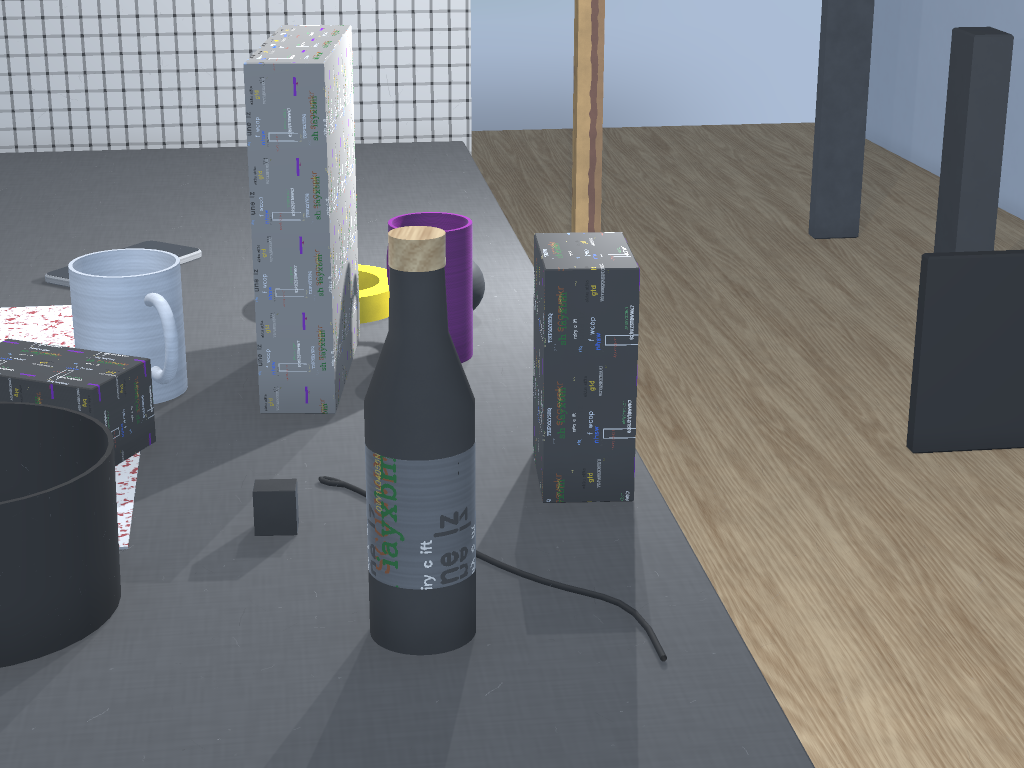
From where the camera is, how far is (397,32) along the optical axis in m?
2.247

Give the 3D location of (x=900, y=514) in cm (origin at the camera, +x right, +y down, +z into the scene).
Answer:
(62.8, 21.1, 285.6)

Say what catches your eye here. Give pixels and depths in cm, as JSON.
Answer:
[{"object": "box", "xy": [585, 366], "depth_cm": 114.1}]

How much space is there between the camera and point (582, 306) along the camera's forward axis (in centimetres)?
112.7

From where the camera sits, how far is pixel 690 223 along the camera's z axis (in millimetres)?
4673

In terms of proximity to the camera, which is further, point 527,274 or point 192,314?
point 527,274

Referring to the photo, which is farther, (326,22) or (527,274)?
(326,22)

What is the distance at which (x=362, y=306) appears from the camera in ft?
5.065

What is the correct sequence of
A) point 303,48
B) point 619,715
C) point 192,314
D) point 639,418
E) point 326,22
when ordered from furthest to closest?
point 639,418 > point 326,22 > point 192,314 > point 303,48 > point 619,715

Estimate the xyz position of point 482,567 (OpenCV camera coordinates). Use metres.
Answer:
(-0.018, 0.112, 1.077)

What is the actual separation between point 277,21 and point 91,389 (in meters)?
1.131

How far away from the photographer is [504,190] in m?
5.033

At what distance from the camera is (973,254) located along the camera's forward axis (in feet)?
9.856

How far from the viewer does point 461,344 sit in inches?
56.72

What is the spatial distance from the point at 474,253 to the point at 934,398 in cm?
152.3

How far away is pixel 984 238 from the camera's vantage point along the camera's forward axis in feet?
11.974

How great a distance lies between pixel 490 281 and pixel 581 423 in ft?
1.773

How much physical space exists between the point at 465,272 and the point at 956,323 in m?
1.797
